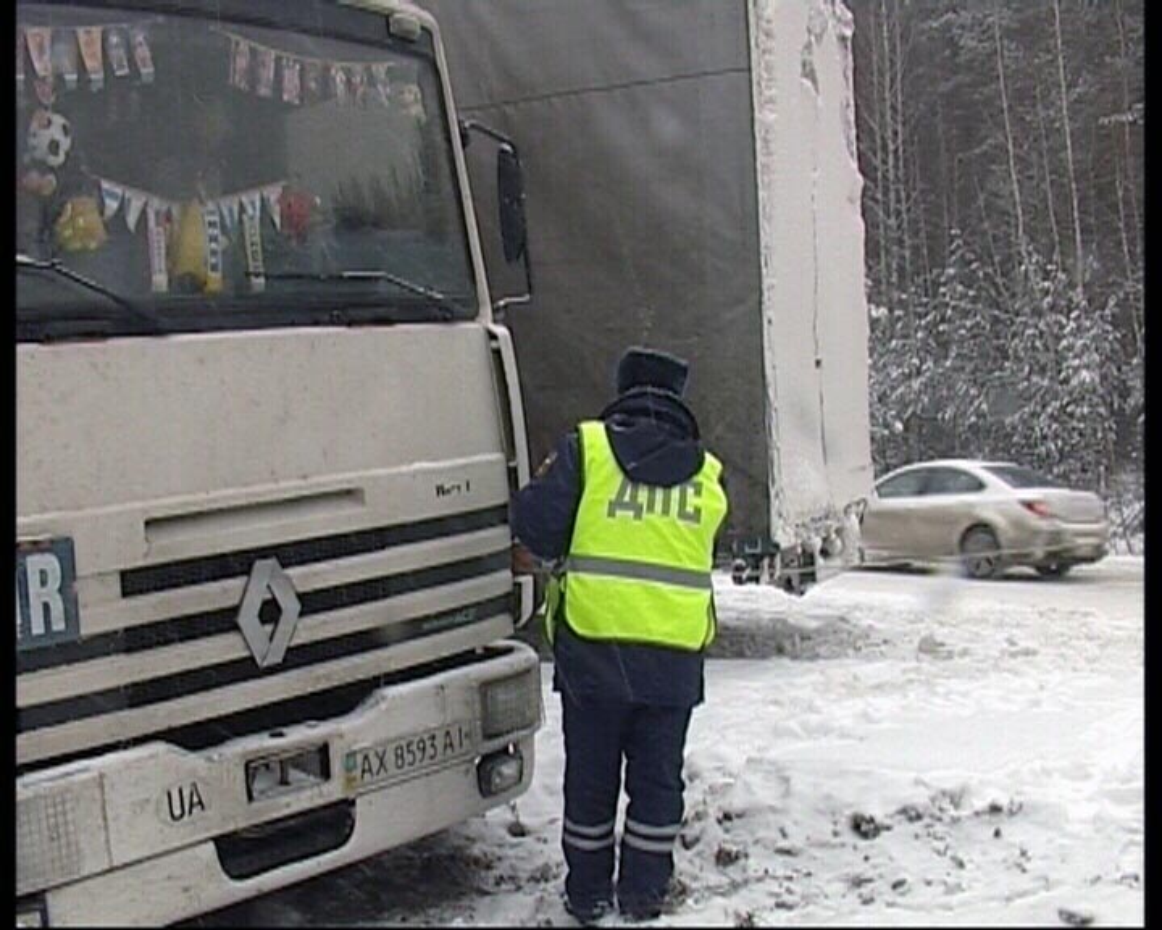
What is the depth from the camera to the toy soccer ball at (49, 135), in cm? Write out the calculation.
Edge pixels: (50, 110), (50, 168)
True span across the line of sight ≈ 14.5 cm
Span in the image = 168 - 110 = 58 px
Focal length ≈ 1470 px
Distance = focal length × true span / span in the image = 1470 × 14.5 / 58 = 367.5 cm
